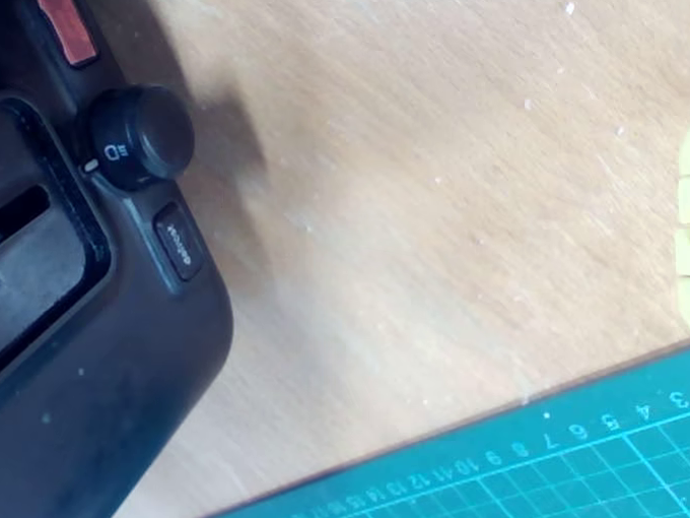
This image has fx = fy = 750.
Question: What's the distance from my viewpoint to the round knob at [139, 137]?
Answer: About 244 millimeters

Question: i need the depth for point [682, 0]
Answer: About 244 millimeters

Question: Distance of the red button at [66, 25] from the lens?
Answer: About 248 millimeters

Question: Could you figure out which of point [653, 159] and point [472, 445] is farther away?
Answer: Point [472, 445]

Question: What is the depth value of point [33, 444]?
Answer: About 219 millimeters

